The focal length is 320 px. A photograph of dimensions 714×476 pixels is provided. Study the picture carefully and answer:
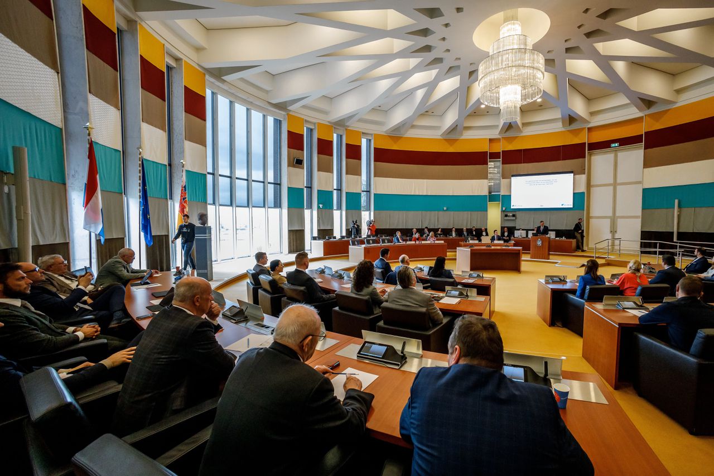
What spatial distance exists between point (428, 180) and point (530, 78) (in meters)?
10.3

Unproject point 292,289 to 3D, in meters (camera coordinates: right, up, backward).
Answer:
(-0.84, -0.66, -4.08)

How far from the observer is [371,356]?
6.69 ft

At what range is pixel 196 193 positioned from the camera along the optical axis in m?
8.30

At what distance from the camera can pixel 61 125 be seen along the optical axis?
4.35 metres

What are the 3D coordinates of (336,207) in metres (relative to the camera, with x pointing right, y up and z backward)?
(-0.94, 1.40, -14.59)

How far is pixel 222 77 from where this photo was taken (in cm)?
902

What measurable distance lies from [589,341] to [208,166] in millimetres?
9659

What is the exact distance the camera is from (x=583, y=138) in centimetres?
1406

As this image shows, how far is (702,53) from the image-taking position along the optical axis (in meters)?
7.97

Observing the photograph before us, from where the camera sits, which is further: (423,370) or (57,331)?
(57,331)

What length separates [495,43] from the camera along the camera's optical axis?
645cm

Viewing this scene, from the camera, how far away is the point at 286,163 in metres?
11.9

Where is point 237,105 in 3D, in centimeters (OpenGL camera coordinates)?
(-400, 446, -1059)

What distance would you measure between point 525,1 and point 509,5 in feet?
1.04

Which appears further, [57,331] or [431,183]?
[431,183]

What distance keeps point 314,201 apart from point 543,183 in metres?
10.7

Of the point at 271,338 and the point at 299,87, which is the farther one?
the point at 299,87

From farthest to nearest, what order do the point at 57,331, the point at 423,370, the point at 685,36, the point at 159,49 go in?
the point at 685,36, the point at 159,49, the point at 57,331, the point at 423,370

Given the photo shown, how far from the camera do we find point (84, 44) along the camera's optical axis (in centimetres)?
467

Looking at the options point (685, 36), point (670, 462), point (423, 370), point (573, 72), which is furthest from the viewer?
point (573, 72)

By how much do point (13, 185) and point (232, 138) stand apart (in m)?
7.41

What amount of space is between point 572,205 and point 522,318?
11.8 metres
